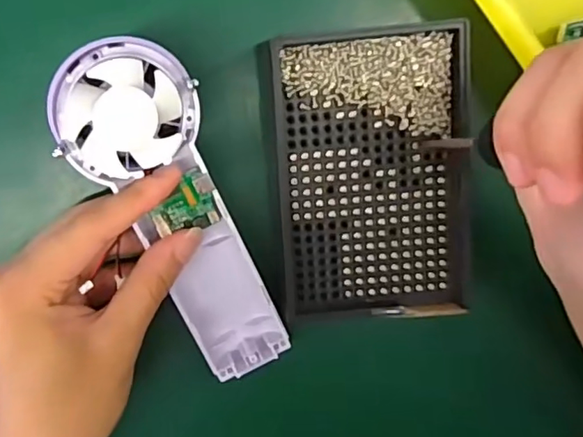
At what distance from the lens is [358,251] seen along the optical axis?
0.287 metres

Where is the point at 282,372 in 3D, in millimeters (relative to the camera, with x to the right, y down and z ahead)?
(-8, 94, 350)

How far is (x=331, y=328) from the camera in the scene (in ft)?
1.181

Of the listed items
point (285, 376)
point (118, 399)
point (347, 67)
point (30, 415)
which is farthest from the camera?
point (285, 376)

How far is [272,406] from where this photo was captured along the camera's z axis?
0.345 m

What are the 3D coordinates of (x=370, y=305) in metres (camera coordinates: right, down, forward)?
(0.036, 0.043, 0.291)

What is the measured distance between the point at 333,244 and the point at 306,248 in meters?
0.013

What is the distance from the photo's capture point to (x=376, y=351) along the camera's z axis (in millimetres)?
364

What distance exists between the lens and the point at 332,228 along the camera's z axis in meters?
0.283

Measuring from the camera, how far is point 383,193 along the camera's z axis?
0.285 meters

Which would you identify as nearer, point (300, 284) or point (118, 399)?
point (118, 399)

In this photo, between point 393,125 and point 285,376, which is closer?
point 393,125

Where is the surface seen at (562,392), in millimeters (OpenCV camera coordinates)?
(146, 97, 356)

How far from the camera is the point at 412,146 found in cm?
28.3

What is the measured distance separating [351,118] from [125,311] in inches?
5.49

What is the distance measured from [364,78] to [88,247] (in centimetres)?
14.9

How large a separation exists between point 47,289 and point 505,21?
0.746 ft

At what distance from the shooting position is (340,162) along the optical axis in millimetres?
277

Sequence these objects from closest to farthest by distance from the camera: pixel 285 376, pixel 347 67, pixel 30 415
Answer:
pixel 30 415, pixel 347 67, pixel 285 376

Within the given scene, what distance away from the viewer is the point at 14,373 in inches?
7.91

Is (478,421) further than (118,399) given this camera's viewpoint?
Yes

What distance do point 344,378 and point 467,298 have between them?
88mm

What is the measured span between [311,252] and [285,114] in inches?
2.72
